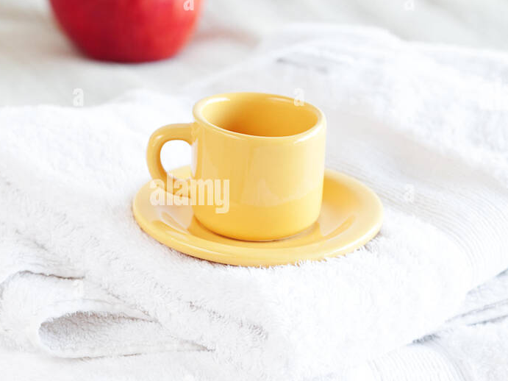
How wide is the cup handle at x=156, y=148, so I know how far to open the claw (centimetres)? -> 2.1 cm
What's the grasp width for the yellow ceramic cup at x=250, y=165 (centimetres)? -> 8.4 cm
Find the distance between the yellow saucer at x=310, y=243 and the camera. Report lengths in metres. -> 0.775 m
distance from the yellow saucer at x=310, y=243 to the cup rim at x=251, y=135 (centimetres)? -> 6.0 cm
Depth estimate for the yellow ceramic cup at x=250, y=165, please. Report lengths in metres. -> 0.770 m
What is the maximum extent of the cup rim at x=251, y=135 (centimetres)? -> 6.3 cm
